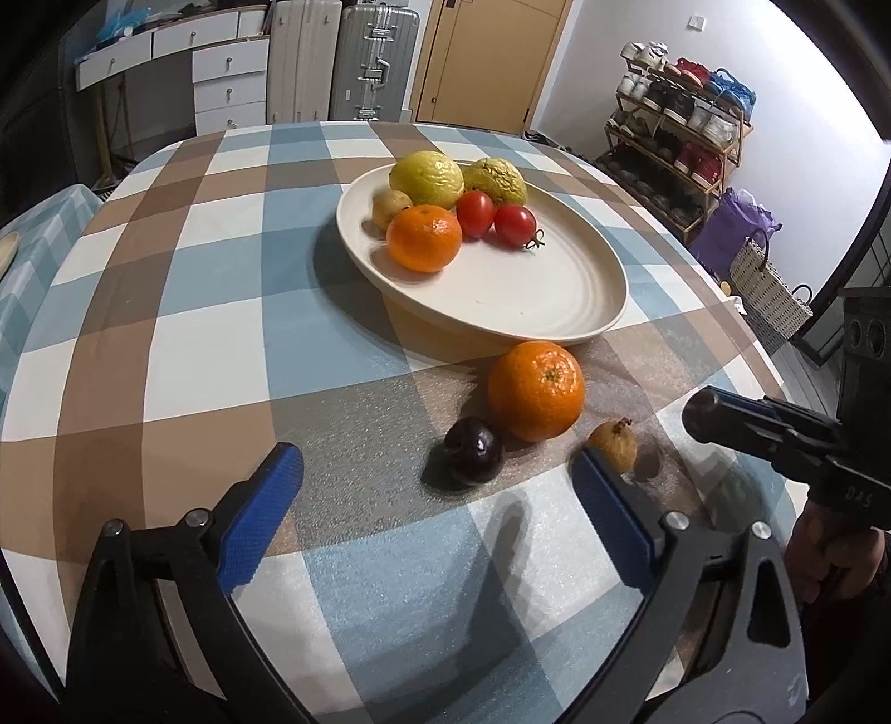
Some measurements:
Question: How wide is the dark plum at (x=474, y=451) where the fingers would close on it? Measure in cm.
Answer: Close to 2.1 cm.

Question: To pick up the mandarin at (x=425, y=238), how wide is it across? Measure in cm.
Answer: 4.3 cm, roughly.

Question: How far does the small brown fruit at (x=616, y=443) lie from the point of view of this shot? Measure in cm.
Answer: The depth is 13.2 cm.

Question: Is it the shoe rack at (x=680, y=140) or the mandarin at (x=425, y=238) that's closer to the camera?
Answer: The mandarin, it seems.

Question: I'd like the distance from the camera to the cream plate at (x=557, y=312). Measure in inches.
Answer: Close to 8.0 in.

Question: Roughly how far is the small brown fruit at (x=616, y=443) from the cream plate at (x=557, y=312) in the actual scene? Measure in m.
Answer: Best guess: 0.096 m.

